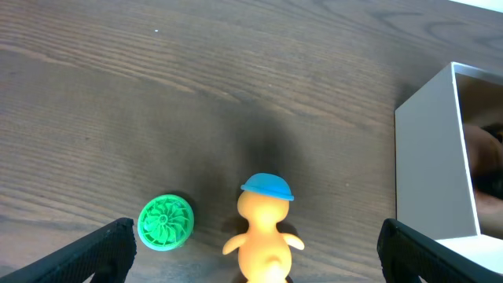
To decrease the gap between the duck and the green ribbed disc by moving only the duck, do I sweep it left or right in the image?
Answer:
left
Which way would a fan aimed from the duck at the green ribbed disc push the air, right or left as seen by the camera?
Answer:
left
